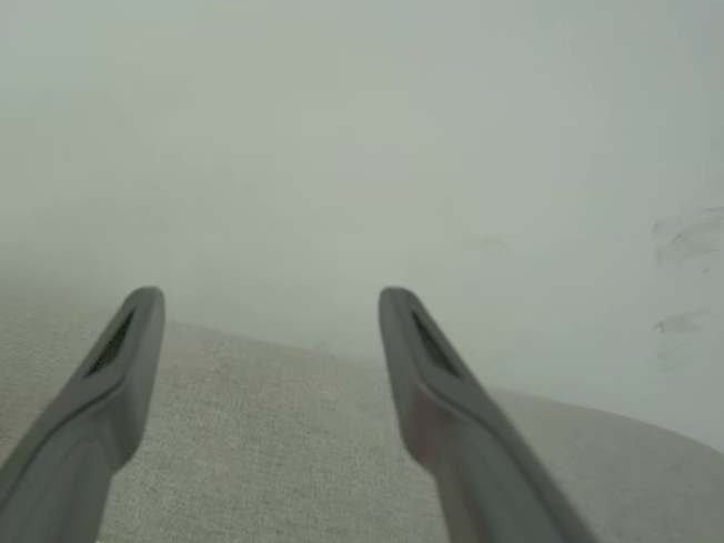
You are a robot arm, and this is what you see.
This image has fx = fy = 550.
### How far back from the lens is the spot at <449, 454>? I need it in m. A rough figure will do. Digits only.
0.08

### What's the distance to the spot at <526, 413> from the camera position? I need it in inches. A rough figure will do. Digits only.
17

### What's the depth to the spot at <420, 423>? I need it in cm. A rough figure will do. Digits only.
8

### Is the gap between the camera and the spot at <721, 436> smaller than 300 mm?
No

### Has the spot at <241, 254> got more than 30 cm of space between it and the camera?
Yes

